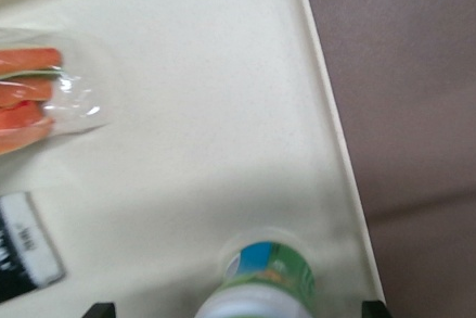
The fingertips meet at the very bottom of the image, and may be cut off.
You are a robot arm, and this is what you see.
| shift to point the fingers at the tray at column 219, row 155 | left 1.8cm; up 4.7cm |
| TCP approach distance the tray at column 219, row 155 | 8.2cm |
